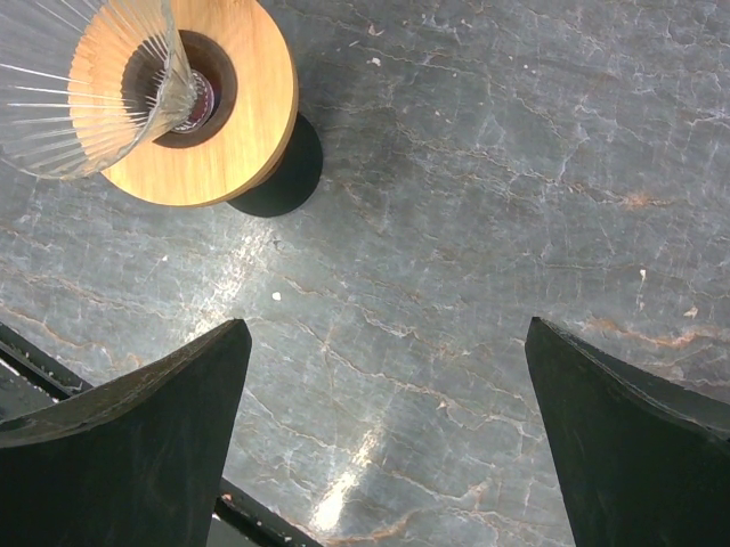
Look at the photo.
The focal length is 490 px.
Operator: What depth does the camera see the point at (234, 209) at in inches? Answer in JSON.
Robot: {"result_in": 16.0}
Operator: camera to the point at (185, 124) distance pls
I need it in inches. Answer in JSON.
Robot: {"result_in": 10.2}
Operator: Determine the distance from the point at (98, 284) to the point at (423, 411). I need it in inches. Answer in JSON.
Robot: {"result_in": 11.4}
